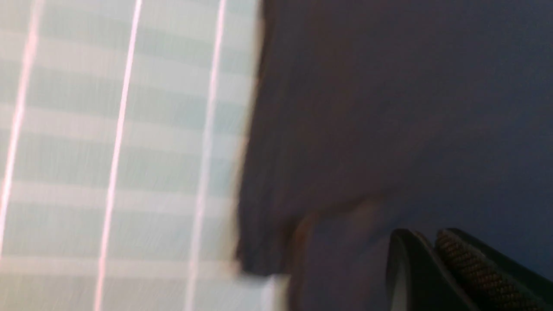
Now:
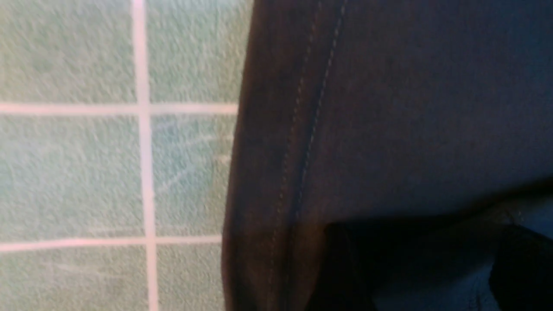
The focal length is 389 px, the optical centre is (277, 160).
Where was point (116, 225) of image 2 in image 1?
[188, 187]
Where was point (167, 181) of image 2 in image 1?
[215, 167]
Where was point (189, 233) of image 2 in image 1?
[220, 197]
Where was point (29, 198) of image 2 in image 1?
[155, 167]
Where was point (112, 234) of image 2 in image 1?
[185, 192]
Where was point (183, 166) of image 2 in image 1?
[223, 160]
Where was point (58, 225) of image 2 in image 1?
[163, 184]
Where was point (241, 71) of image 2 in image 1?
[251, 120]
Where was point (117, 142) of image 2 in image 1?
[197, 145]
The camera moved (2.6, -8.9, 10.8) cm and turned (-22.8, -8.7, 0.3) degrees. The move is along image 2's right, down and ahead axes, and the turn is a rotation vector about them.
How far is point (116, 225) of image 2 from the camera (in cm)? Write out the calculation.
Same point in image 1: (188, 187)
Lens distortion: small
With the camera's turn undone = (188, 187) rotated by (22.8, 8.7, -0.3) degrees = (246, 29)
Parallax in y = 29 - 225 = -196 px
Pixels from centre = 29 - 160 = -131 px
Depth = (focal length × move down - pixels from centre × move ahead) / parallax = (389 × (-8.9) - (-131) × 10.8) / (-196) = (-3462.1 - (-1414.8)) / (-196) = -2047.3 / (-196) = 10.4 cm
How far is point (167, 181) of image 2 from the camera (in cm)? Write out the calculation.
Same point in image 1: (215, 167)
Lens distortion: small
With the camera's turn undone = (215, 167) rotated by (22.8, 8.7, -0.3) degrees = (273, 6)
Parallax in y = 6 - 181 = -175 px
Pixels from centre = 6 - 160 = -154 px
Depth = (focal length × move down - pixels from centre × move ahead) / parallax = (389 × (-8.9) - (-154) × 10.8) / (-175) = (-3462.1 - (-1663.2)) / (-175) = -1798.9 / (-175) = 10.3 cm
